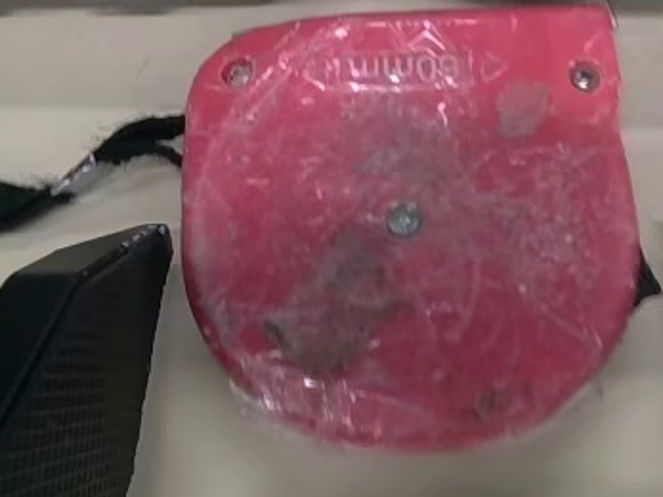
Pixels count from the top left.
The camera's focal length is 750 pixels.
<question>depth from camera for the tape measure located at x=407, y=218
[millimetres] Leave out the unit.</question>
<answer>88</answer>
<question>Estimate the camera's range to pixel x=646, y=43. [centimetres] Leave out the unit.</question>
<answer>11.7</answer>
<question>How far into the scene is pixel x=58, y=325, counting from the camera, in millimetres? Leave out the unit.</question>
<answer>70</answer>
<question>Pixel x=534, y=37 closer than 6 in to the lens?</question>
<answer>Yes</answer>
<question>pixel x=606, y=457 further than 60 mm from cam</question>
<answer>Yes</answer>
